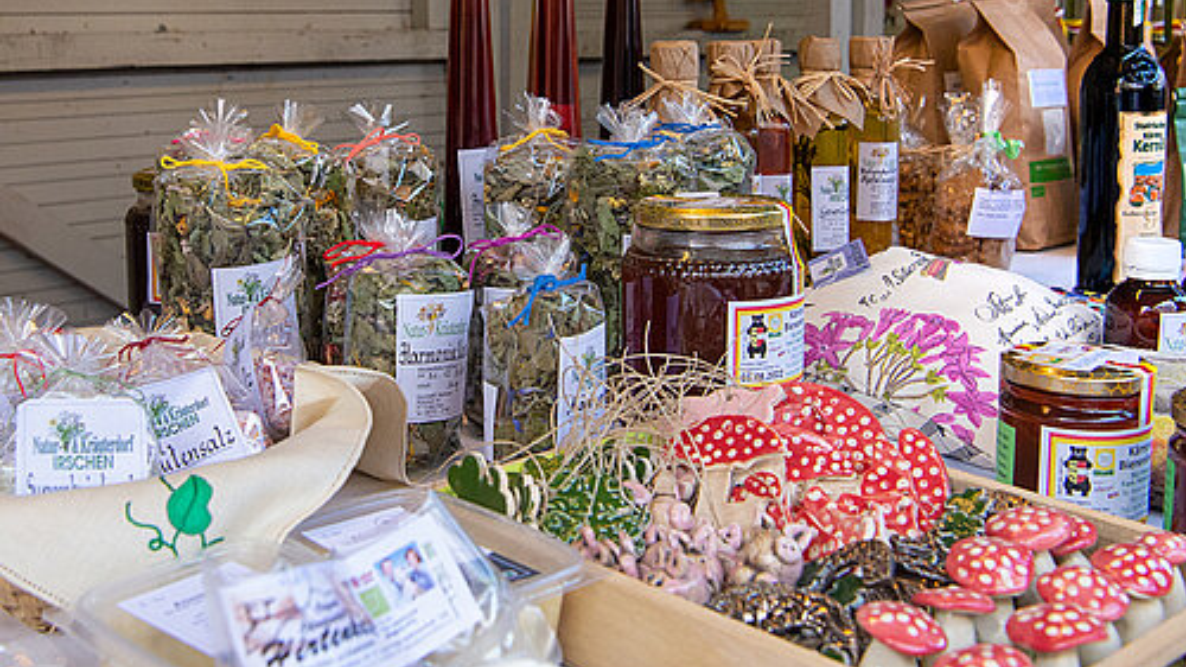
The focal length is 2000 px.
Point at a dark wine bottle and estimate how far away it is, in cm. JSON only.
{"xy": [1120, 141], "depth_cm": 187.2}
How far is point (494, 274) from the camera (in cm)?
143.0
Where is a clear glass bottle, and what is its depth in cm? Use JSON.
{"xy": [468, 55], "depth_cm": 159.6}
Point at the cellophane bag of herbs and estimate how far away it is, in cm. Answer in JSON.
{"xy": [411, 328], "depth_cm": 140.6}
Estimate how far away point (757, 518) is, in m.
1.237
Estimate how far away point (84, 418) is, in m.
1.216
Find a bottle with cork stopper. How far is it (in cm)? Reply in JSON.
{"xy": [556, 1], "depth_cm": 166.2}
